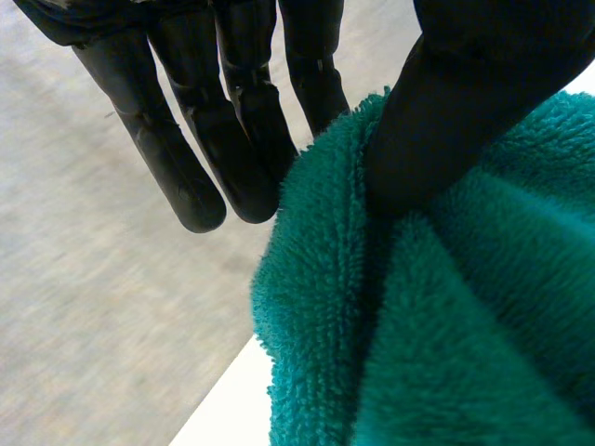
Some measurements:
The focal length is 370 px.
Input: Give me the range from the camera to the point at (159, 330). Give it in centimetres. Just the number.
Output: 58.4
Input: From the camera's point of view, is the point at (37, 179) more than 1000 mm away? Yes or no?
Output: no
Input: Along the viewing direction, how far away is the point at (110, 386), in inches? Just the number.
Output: 21.6
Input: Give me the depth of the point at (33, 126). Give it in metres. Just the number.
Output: 0.546
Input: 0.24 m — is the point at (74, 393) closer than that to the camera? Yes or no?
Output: no
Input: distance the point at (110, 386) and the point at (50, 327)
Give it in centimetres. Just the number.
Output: 12.3
